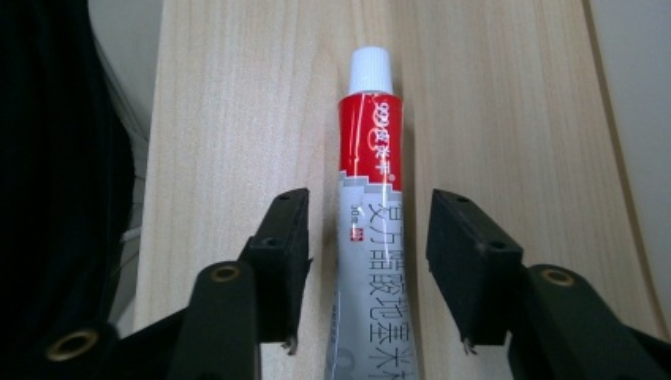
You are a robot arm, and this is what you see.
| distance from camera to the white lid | 11cm |
